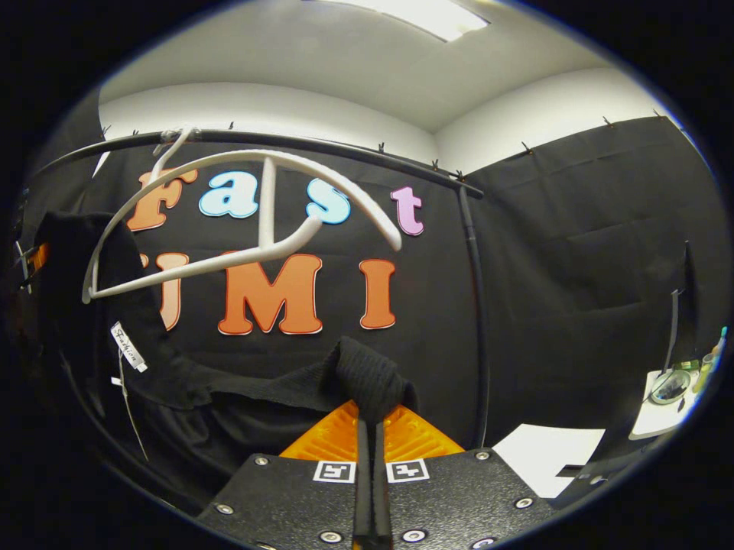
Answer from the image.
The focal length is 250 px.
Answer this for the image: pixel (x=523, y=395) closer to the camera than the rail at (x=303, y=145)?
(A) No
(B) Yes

(A)

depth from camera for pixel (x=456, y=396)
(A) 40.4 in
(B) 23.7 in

(A)

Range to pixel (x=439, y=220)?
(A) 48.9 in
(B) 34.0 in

(A)

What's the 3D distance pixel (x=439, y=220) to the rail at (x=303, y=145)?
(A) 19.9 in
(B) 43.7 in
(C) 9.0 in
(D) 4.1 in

(B)

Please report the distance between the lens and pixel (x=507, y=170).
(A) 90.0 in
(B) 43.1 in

(B)

